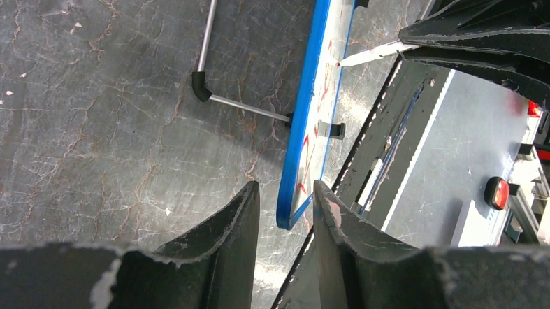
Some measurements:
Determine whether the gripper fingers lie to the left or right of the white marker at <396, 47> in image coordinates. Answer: Left.
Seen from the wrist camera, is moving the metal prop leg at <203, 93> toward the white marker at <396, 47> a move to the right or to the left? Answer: Right.
